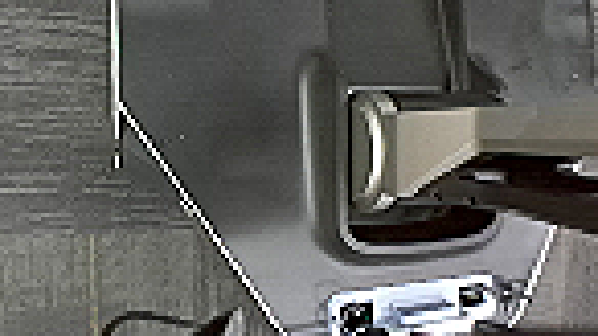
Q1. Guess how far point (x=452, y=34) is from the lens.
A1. 49.6 cm

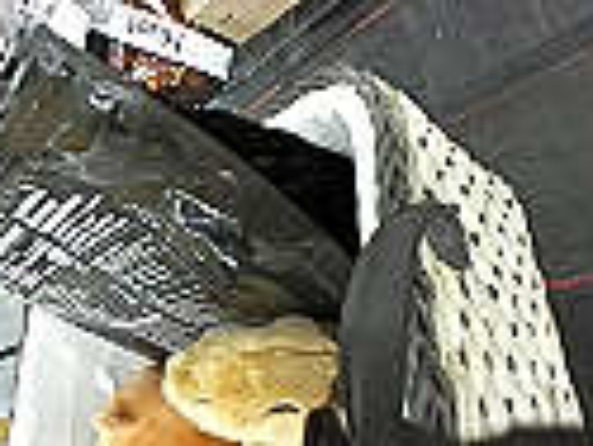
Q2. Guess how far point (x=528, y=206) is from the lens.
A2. 45.6 cm

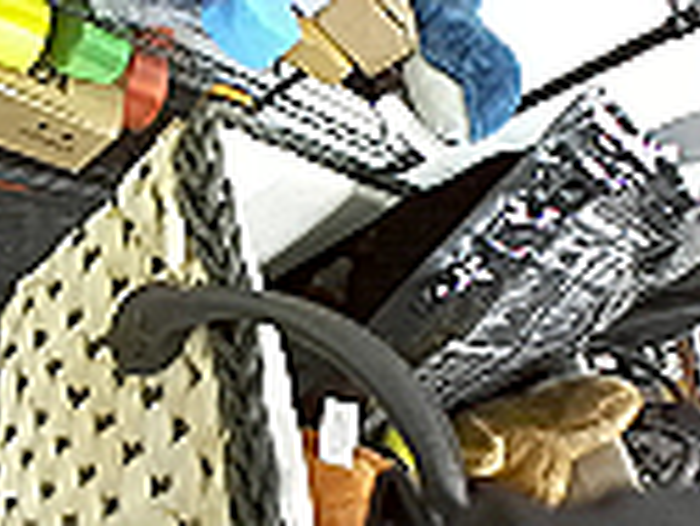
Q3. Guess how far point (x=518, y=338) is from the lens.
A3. 30.3 cm

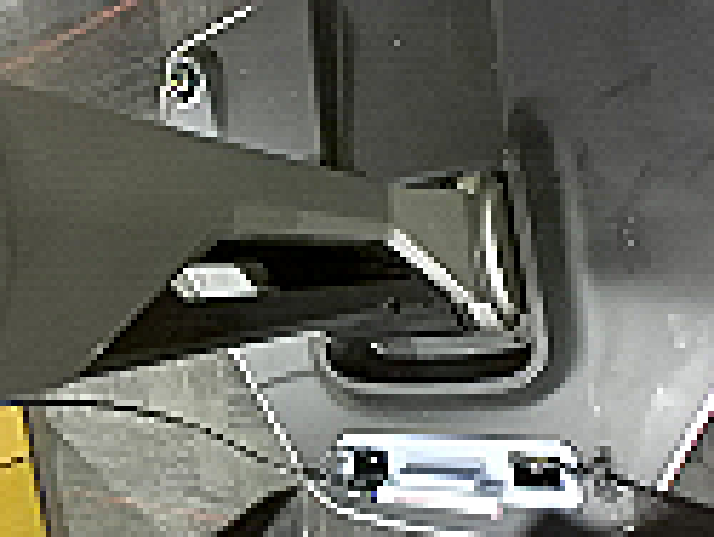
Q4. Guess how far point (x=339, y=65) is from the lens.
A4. 53.5 cm

